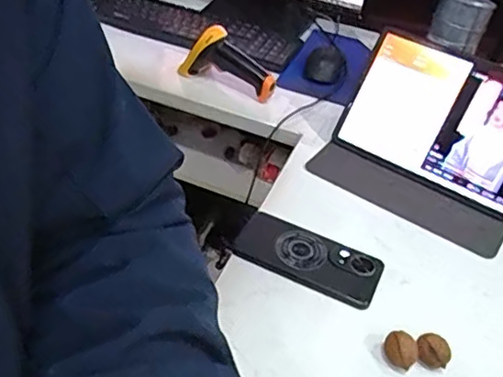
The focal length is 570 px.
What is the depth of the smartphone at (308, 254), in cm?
64.7
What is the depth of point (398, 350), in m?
0.545
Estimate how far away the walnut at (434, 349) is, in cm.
56.1
